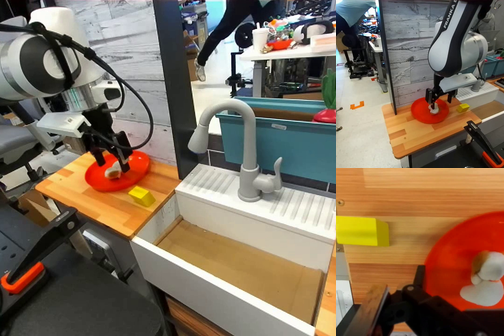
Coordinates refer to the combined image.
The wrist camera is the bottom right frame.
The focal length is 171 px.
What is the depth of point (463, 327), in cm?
7.2
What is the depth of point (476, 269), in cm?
19.8
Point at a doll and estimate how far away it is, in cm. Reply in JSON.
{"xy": [487, 284], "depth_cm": 19.6}
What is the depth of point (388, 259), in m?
0.23
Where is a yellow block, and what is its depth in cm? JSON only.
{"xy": [360, 231], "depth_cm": 18.1}
